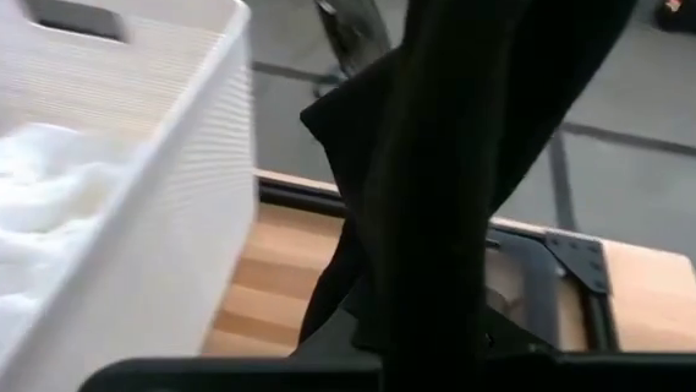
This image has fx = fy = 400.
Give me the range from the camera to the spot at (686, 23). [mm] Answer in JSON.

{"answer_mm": 2411}

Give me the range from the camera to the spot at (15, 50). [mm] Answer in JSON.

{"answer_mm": 331}

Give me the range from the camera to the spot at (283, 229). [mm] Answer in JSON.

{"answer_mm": 404}

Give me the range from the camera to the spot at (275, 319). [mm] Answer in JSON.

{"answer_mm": 350}

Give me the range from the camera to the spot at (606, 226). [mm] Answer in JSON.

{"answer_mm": 1534}

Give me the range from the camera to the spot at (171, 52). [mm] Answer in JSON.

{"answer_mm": 303}

